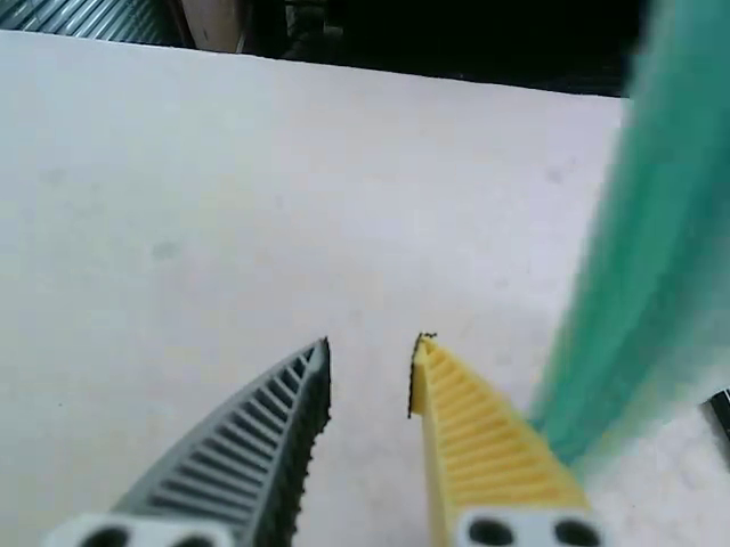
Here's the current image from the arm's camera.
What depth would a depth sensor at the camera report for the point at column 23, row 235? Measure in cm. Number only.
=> 31
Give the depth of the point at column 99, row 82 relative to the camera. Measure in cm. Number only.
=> 40
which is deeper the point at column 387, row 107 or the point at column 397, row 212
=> point at column 387, row 107
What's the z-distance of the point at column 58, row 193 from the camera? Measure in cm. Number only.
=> 33
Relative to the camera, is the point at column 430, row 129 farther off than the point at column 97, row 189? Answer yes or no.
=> Yes.
